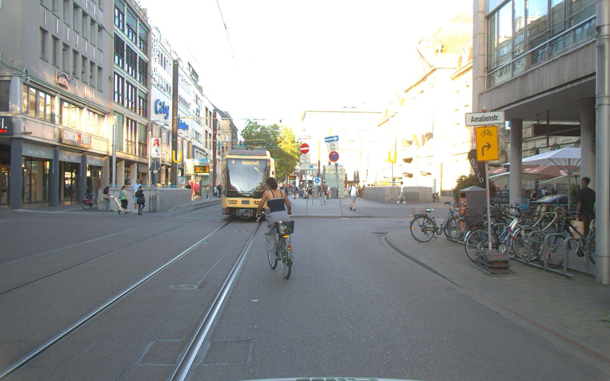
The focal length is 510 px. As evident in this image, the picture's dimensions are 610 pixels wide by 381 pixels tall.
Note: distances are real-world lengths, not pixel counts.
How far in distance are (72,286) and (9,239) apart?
27.1 ft

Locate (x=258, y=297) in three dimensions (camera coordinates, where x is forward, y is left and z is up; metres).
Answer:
(7.35, 0.74, -1.50)

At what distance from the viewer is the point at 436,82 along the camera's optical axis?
244 feet

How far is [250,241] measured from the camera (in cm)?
1529

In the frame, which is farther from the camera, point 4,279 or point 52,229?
point 52,229

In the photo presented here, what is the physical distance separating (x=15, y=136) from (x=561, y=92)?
1121 inches

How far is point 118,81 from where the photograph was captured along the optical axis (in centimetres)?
4746

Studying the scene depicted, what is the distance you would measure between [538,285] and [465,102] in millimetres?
64506

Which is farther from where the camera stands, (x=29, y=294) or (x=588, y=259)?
(x=588, y=259)

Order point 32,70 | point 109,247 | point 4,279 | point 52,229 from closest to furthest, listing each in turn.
1. point 4,279
2. point 109,247
3. point 52,229
4. point 32,70

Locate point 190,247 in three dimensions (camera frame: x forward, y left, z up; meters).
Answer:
(13.43, 3.13, -1.51)

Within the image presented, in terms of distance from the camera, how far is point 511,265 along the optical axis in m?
10.1

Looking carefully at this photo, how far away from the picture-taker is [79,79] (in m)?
37.9

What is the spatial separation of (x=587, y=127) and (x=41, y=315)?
13725mm

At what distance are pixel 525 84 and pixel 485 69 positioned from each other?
3.62 meters

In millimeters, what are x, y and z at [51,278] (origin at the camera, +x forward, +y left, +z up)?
(8713, 4382, -1470)

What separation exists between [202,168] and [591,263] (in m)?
49.6

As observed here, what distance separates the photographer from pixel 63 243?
14.2m

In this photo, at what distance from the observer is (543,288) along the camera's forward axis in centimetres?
820

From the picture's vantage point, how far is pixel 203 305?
6.87 metres

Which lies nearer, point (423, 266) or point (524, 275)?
point (524, 275)

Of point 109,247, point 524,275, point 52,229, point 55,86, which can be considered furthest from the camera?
point 55,86

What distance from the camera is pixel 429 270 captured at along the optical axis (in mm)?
10181
